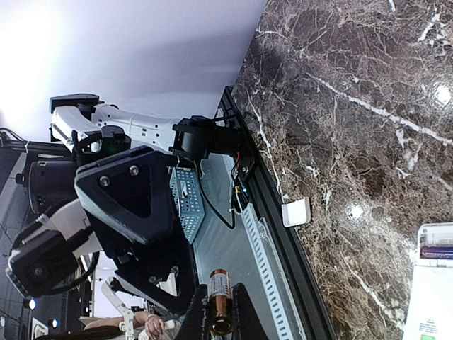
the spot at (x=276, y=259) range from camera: 0.369 m
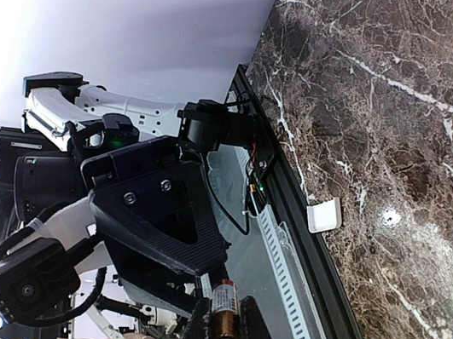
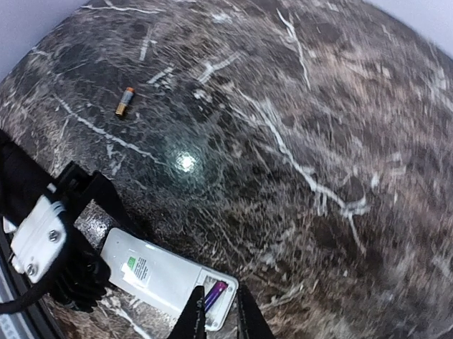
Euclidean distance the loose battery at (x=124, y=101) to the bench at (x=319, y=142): 0.243 m
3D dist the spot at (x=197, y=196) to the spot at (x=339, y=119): 0.179 m
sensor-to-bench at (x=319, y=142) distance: 0.249 m
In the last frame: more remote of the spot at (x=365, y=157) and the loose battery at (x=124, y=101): the loose battery at (x=124, y=101)
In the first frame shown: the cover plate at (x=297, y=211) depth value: 0.333 m
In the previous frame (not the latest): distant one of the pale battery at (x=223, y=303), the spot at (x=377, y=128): the spot at (x=377, y=128)
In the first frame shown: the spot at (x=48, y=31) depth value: 0.434 m
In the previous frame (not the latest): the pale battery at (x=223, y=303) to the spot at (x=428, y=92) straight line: 0.253 m
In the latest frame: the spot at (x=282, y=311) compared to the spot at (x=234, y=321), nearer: the spot at (x=234, y=321)
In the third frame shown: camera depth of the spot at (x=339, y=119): 0.255 m
